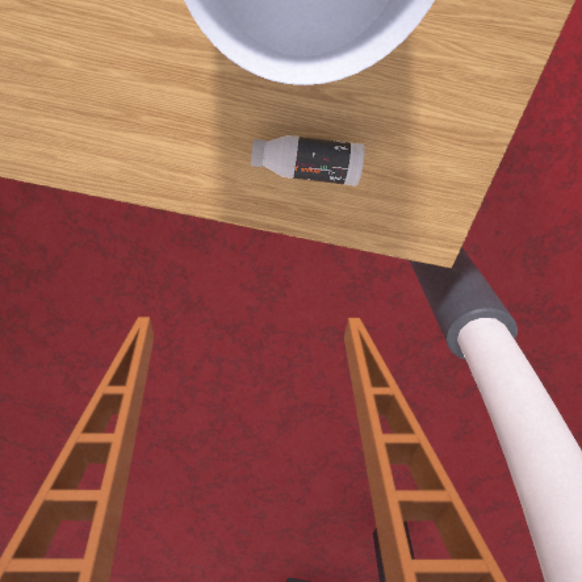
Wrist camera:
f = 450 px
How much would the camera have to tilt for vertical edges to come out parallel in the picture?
58°
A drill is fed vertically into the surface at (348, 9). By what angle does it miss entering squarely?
0°
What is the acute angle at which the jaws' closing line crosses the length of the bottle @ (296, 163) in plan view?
5°
